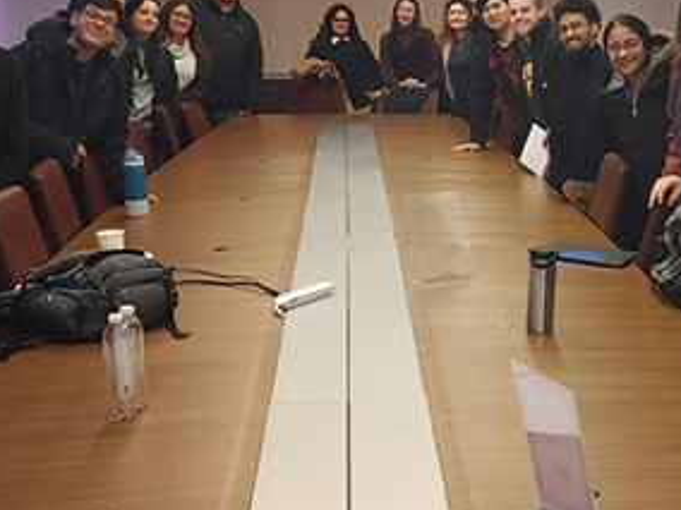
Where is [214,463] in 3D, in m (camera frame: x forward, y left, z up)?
(1.91, 0.18, -0.32)

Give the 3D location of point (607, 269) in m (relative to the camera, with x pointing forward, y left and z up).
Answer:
(3.00, -0.68, -0.04)

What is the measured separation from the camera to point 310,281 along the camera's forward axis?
117 inches

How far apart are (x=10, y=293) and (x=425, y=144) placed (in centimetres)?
328

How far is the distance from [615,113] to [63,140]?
1964 millimetres

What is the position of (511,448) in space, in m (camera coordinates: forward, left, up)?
(1.88, -0.27, -0.31)

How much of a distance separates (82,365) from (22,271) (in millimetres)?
1029

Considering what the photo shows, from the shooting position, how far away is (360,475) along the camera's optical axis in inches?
72.5

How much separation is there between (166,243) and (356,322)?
3.30 feet

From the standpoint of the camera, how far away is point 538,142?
4.34 m

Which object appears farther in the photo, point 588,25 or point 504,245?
point 588,25

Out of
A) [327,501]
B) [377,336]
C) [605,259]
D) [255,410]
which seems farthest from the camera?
[605,259]

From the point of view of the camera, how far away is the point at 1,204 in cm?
334

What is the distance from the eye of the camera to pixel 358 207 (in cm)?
398

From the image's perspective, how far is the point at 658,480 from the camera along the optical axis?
5.67 ft

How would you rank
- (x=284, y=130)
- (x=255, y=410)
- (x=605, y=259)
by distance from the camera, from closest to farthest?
(x=255, y=410) < (x=605, y=259) < (x=284, y=130)

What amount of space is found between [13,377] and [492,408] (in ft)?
2.97

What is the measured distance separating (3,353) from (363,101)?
20.1 ft

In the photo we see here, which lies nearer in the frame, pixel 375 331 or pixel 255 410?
pixel 255 410

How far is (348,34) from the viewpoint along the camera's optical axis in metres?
8.44

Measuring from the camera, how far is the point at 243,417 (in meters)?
2.09

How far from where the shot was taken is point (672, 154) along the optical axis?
12.1 feet

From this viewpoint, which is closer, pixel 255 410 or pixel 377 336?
pixel 255 410
